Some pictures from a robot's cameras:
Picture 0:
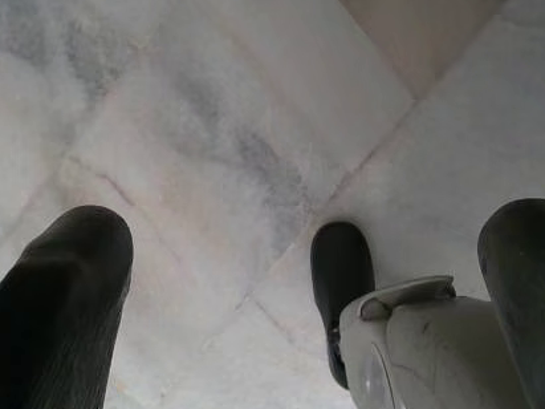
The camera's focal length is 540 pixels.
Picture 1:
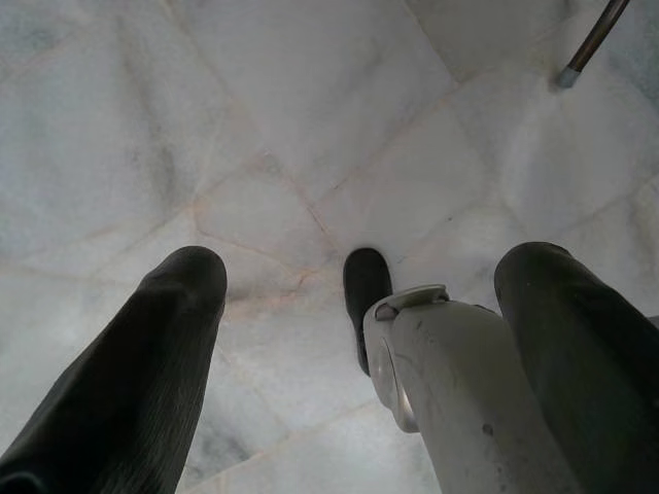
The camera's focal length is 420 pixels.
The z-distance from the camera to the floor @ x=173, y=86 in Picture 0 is sixty-two centimetres.
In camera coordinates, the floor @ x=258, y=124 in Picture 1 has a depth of sixty centimetres.
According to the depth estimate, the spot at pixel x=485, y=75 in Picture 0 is sixty centimetres from the camera.
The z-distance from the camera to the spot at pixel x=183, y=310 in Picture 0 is sixty-three centimetres.
